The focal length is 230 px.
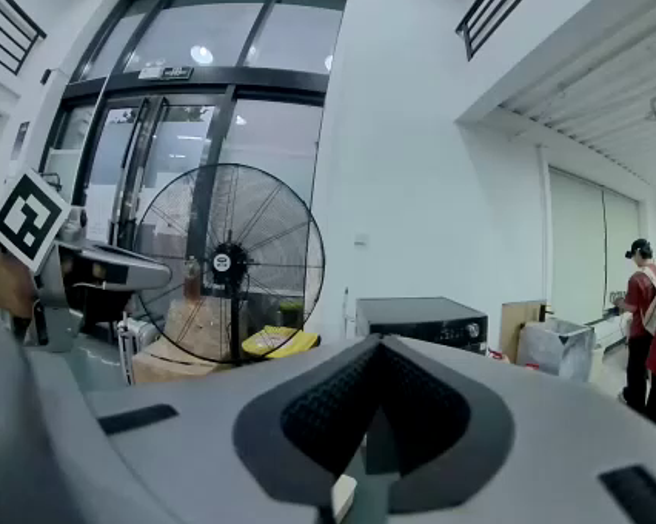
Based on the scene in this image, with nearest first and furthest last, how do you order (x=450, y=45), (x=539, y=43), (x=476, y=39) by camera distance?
(x=539, y=43) → (x=476, y=39) → (x=450, y=45)

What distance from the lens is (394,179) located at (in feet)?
5.645

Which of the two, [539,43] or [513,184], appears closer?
[539,43]

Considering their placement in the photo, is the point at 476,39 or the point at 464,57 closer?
the point at 476,39

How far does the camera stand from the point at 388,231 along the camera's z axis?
174.6 centimetres

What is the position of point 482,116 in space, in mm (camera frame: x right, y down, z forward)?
(1348, -1300, 1525)

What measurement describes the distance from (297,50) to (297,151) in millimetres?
1264

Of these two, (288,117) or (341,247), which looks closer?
(341,247)

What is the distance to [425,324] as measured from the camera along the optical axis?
0.975 meters

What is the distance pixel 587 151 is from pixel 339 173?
3379 mm

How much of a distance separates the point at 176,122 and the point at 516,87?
3.110 metres

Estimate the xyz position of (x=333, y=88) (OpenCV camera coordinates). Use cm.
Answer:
(-1.8, -144.6, 165.9)

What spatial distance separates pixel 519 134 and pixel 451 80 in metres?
0.933

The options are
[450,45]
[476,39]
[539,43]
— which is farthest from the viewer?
[450,45]

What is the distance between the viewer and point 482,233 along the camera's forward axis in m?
1.773

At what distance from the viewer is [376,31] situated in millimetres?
1622

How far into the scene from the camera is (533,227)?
1.800m

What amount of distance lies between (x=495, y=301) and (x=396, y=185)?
142.6 centimetres

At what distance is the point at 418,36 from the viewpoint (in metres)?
1.624

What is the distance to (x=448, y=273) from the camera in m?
1.784

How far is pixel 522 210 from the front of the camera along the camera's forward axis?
1780 mm

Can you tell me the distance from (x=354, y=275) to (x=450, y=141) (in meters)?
1.467

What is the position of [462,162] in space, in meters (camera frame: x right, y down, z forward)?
(1.186, -0.882, 1.722)
